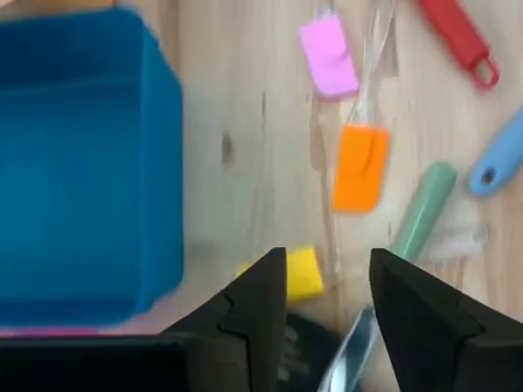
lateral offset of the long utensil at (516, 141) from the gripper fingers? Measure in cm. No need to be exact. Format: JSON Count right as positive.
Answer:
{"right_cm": 13}
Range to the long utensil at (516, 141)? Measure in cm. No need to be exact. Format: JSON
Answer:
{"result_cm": 23}
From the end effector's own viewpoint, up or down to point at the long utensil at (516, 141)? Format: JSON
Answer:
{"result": "up"}
